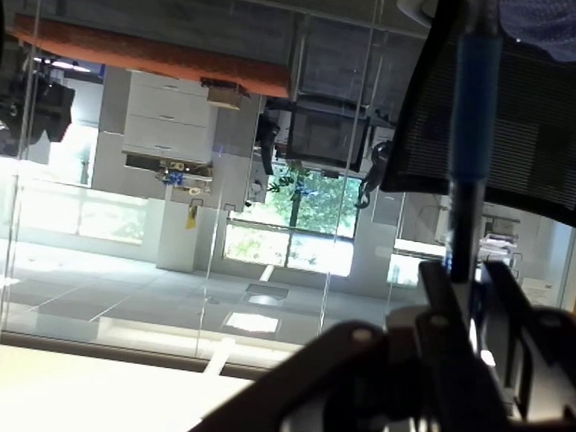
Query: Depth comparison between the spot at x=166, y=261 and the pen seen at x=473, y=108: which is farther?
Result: the spot at x=166, y=261
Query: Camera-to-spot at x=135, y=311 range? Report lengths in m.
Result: ~4.77 m
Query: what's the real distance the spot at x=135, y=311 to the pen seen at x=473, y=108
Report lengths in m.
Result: ~4.87 m
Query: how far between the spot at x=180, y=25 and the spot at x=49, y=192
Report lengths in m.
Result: ~2.67 m
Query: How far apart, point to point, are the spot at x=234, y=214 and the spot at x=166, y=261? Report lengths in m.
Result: ~0.90 m
